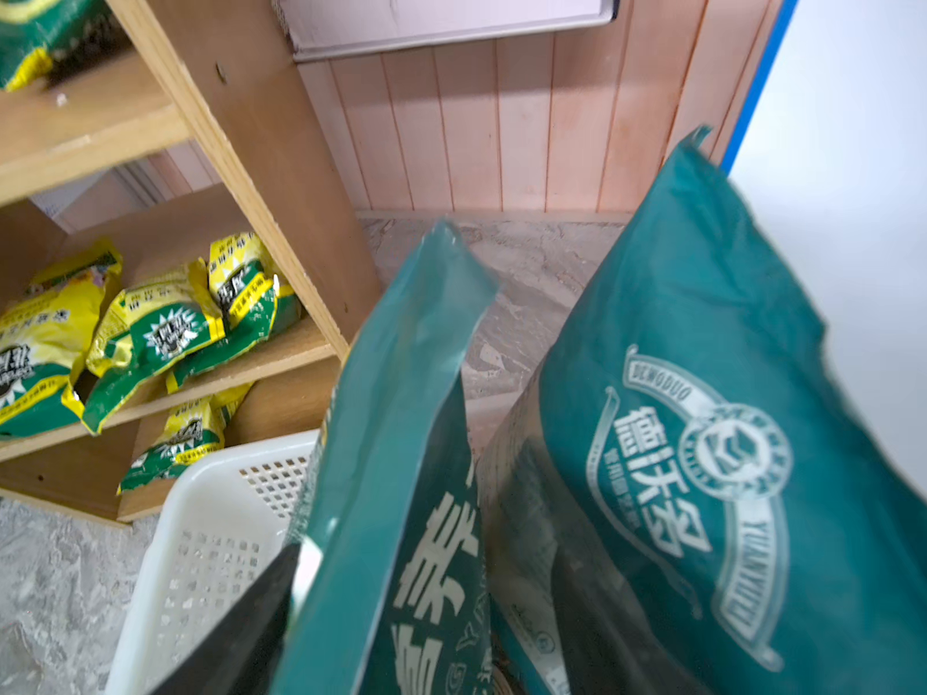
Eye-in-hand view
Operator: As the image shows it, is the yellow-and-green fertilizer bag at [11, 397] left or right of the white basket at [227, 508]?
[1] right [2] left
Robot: 2
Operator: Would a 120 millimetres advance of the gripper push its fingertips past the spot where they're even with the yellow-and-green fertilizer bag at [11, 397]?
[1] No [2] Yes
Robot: 1
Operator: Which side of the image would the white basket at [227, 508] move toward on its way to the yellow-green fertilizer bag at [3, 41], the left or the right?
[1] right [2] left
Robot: 2
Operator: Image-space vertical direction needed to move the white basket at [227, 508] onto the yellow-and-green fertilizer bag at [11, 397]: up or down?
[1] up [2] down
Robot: 1
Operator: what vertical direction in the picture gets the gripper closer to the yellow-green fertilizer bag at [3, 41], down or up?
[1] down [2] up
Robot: 2
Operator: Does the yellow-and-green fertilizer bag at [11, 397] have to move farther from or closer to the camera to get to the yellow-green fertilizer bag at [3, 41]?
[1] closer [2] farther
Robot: 1
